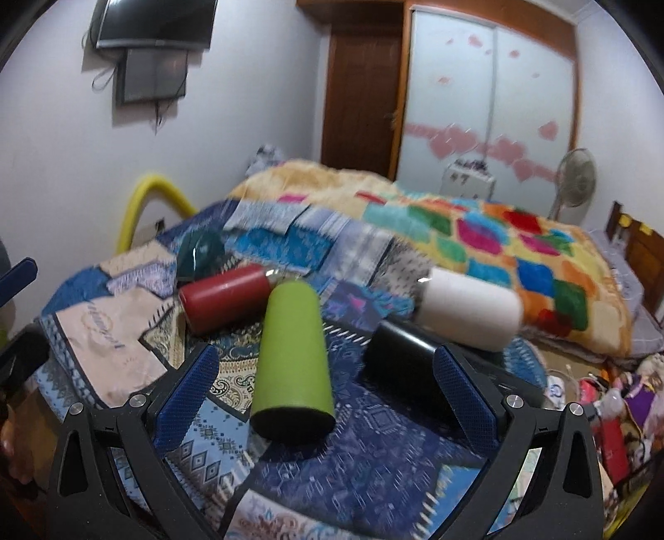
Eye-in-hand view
- Pick the farther one: the black cup seen at x=405, y=359 or the white cup seen at x=473, y=310.
= white cup
- What distance is there between the dark teal cup seen at x=199, y=254 and the green cup seen at x=293, y=357 in cm? A rough figure will do. Number only.
= 23
- At what distance from the camera does the dark teal cup seen at x=199, y=254 appear in cm? A rough figure will do. Number only.
= 34
- The red cup seen at x=226, y=297 — depth in cm? A rough figure will do. Number only.
= 27
